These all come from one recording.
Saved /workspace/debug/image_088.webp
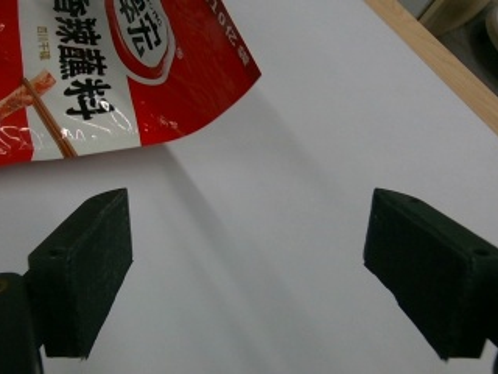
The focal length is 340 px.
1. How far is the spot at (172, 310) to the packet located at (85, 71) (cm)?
15.2
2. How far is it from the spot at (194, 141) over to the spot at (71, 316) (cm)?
17.4
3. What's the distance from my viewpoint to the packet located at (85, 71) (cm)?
19.9
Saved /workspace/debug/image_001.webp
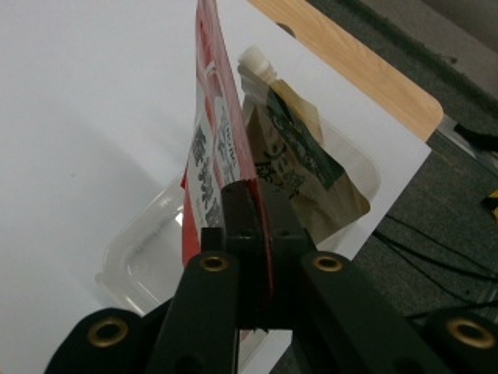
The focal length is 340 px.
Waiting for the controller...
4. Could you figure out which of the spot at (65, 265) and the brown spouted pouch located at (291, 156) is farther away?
spot at (65, 265)
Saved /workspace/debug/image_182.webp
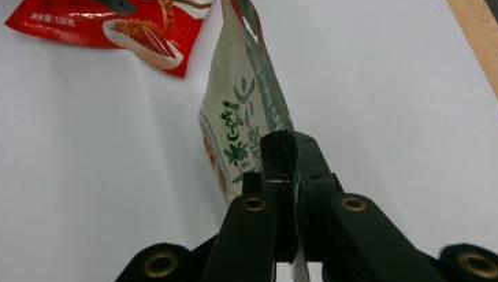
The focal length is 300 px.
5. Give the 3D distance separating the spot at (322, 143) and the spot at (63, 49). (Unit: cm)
25.0
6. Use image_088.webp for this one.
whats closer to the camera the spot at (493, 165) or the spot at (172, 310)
spot at (172, 310)
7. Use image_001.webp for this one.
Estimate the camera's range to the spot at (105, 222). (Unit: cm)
33.8
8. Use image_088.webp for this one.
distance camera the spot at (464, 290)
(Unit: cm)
7.1
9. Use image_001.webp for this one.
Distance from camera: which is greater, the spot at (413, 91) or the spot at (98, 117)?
spot at (413, 91)
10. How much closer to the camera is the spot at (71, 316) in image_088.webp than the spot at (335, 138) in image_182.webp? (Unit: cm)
21.6
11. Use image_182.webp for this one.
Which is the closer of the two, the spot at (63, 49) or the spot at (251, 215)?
spot at (251, 215)
